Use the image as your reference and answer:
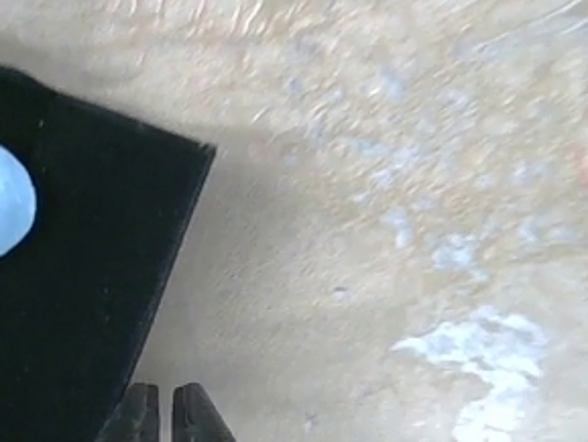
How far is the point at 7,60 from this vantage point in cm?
17.8

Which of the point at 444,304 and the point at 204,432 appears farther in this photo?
the point at 444,304

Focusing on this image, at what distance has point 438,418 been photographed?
0.622 ft

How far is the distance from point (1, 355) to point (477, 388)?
11.1cm

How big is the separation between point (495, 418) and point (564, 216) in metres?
0.05

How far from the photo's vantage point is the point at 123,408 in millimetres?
122

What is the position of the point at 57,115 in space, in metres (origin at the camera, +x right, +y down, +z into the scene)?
(-0.052, -0.023, 0.175)

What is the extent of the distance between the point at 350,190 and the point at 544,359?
59mm

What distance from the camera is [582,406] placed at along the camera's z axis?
0.19 meters

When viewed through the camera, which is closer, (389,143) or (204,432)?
(204,432)

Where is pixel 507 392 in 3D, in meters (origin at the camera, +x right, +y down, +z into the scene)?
(0.049, 0.040, 0.190)

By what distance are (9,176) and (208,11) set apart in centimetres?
5.7

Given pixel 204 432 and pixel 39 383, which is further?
pixel 39 383

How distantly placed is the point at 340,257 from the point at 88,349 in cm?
6.2

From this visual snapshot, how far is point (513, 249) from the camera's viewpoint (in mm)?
189

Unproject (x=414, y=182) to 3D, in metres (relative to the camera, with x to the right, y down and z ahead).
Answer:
(0.026, -0.008, 0.186)

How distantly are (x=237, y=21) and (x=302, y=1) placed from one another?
0.01 metres

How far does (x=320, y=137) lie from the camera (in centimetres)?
18.4

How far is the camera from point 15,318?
17.8 cm

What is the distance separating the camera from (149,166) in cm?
17.6

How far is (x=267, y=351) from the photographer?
18.6 centimetres
